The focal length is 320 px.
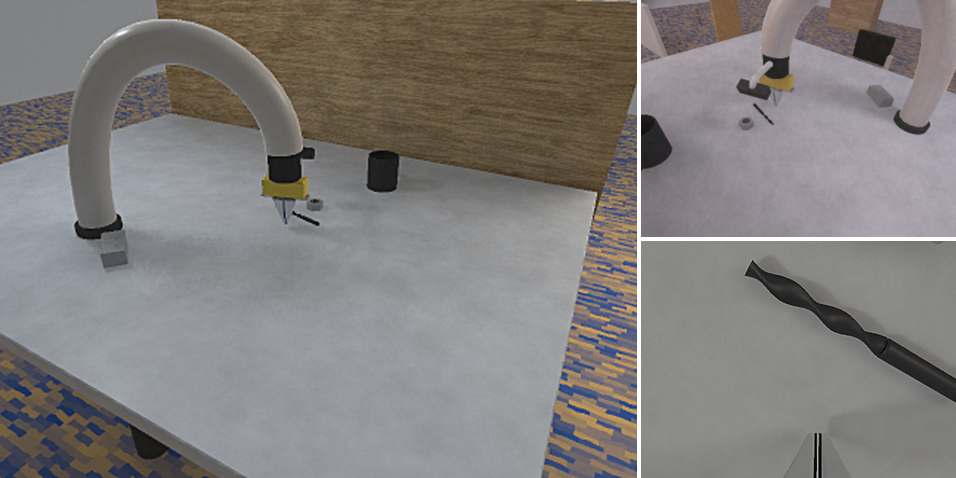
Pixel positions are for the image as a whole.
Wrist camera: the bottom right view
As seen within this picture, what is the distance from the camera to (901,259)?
10.8 centimetres

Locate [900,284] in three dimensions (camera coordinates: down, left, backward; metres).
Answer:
(-0.027, -0.038, -0.113)

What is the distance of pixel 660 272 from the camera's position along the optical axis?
0.383 ft

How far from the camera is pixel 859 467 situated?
0.161 metres

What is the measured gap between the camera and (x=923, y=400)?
138 mm

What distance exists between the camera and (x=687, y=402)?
0.146 metres

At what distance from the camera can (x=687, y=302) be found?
122mm

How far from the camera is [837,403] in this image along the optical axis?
0.465ft

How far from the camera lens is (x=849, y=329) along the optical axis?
0.116 m

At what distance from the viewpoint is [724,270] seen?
115mm
